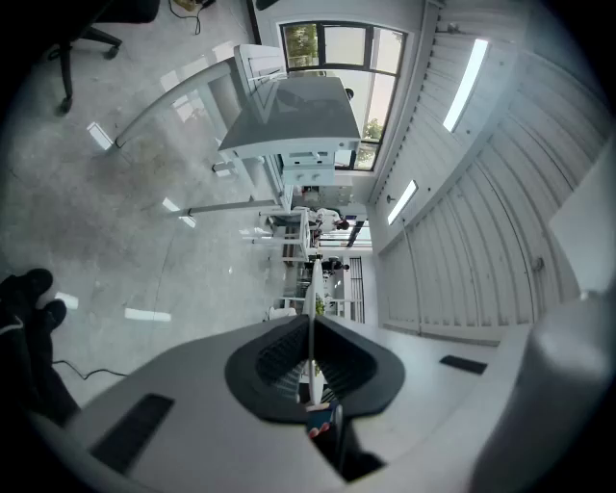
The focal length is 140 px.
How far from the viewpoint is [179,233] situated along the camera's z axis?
30.62 inches

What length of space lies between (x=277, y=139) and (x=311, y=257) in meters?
2.119

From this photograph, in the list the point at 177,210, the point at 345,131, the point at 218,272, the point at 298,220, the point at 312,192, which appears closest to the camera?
the point at 345,131

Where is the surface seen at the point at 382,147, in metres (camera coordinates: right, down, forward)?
(1.770, -2.333, 2.897)

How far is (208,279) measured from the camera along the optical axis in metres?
1.055

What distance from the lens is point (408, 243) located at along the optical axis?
243.2 cm

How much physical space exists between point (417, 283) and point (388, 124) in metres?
3.314

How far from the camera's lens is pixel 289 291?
137.61 inches

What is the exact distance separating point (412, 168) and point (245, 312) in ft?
12.119

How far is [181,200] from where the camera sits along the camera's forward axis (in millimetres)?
770

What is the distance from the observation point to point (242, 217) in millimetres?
1575

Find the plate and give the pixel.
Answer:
(311,289)

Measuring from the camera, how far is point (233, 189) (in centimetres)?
136.2

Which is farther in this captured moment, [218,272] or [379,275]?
[379,275]

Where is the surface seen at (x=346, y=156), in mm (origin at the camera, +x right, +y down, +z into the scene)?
(972, -2255, 3318)

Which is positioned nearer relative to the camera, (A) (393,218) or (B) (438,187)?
(B) (438,187)

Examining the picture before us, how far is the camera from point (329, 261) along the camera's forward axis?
455.4cm
